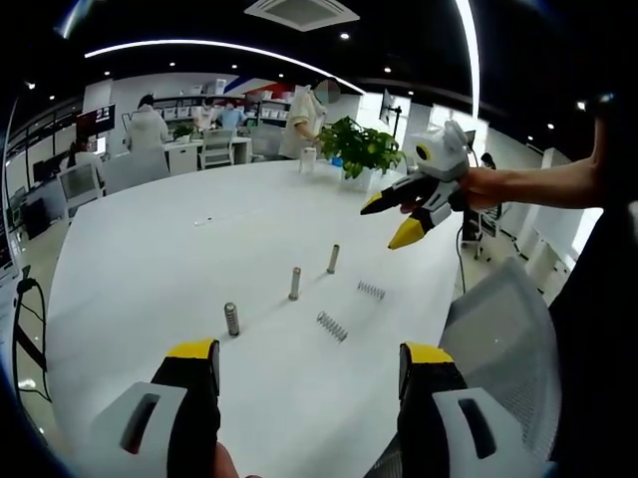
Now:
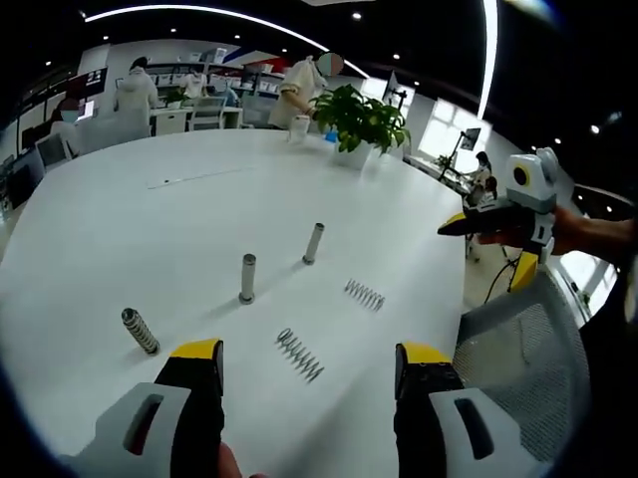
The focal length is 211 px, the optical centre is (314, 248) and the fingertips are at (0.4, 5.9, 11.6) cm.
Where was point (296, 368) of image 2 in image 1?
[331, 335]
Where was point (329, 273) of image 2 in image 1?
[346, 278]
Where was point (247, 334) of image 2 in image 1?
[297, 318]
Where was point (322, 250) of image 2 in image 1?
[339, 263]
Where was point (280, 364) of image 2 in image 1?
[320, 336]
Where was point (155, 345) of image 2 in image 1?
[237, 329]
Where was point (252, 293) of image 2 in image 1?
[297, 293]
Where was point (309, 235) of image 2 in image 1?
[329, 254]
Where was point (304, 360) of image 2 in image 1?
[335, 329]
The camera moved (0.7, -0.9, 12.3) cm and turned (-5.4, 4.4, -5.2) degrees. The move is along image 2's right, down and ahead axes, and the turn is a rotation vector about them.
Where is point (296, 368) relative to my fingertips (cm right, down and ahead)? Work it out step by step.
Match in image 1: (331, 335)
Lens distortion: too large to triangulate
Estimated depth ≈ 16.5 cm
Right of the camera ≈ -1.6 cm
Down from the camera ≈ 10.7 cm
From the fingertips = (right, down, depth) - fingertips = (-1.6, 10.7, 16.5) - (0.4, 5.9, 11.6) = (-2.0, 4.8, 4.9) cm
Between the fingers? no
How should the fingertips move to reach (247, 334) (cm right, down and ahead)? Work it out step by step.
Match in image 1: (297, 318)
Lens distortion: too large to triangulate
Estimated depth ≈ 18.0 cm
Right of the camera ≈ -6.3 cm
Down from the camera ≈ 8.1 cm
From the fingertips = (right, down, depth) - fingertips = (-6.3, 8.1, 18.0) - (0.4, 5.9, 11.6) = (-6.7, 2.2, 6.4) cm
Between the fingers? no
